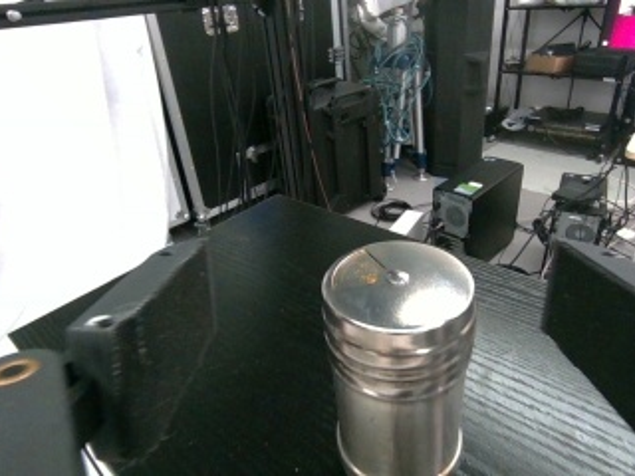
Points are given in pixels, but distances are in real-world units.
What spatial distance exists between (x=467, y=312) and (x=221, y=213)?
2044 millimetres

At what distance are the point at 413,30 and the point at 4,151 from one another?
1.84 m

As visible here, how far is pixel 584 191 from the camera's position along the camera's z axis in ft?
4.60

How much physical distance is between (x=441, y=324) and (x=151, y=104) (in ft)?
5.63

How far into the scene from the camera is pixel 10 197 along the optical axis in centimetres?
144.2

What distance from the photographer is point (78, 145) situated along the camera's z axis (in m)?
1.52

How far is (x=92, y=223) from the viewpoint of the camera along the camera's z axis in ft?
5.27

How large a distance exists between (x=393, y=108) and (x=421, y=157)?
1.201ft

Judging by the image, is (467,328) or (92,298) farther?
(92,298)

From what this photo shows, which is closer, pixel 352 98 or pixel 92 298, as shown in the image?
pixel 92 298

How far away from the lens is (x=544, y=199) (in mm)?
2125

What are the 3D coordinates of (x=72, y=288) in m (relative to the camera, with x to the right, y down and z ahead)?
(-0.898, 0.186, 1.619)

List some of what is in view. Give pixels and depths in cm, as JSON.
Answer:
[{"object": "shiny metal cylinder", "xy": [395, 361], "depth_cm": 10.1}]

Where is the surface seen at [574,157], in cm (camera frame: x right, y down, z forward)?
(156.0, -48.8, 252.4)

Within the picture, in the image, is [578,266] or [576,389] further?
[576,389]

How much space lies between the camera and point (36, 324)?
24.0cm

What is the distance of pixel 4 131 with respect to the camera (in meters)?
1.39

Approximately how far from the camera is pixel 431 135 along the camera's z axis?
2.38m
